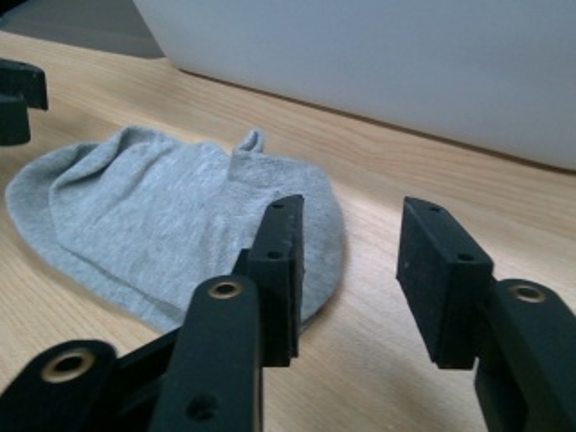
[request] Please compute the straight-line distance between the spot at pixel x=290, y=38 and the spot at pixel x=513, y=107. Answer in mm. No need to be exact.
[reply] roughly 105 mm
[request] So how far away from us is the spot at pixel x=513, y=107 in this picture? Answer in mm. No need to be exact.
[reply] roughly 138 mm
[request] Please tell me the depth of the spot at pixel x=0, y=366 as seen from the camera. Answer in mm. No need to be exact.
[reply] roughly 162 mm
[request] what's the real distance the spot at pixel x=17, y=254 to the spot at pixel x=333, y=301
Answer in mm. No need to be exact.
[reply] roughly 161 mm
